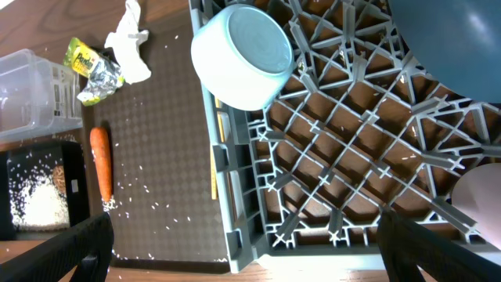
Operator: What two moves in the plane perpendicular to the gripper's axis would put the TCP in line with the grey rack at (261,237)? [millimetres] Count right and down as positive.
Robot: [17, 183]
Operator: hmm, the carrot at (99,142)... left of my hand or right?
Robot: left
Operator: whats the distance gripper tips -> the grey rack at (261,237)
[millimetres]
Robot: 255
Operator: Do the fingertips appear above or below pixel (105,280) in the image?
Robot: above
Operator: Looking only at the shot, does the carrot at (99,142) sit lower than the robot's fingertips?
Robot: no
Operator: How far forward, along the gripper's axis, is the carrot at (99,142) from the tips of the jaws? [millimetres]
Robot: 331
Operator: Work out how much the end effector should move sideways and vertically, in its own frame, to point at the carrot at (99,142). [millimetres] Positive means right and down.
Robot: [-265, 118]
